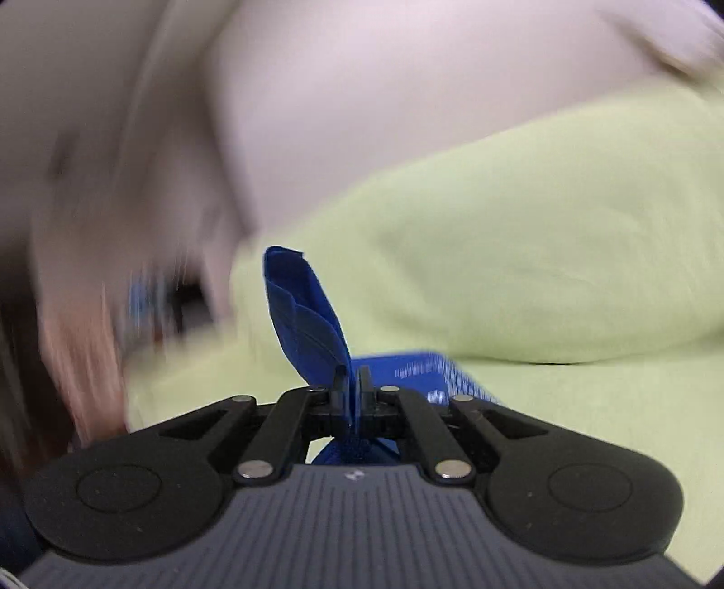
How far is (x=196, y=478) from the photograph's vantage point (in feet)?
0.169

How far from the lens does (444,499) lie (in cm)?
5.0

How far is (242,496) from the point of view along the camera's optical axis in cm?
5.0

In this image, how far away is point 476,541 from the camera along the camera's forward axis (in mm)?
39

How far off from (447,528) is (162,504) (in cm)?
4.9

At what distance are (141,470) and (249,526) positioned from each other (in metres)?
0.026

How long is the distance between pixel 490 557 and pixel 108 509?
6.3 centimetres

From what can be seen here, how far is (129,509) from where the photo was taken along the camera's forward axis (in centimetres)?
3.9

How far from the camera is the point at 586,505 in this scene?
40 mm

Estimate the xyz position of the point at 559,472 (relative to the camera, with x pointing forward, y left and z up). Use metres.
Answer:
(0.050, -0.040, -0.036)

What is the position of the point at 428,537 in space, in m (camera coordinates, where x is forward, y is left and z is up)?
(0.041, -0.011, -0.039)

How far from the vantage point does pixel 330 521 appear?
0.045m

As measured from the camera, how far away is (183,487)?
1.90 inches

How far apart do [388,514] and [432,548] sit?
1.0 cm
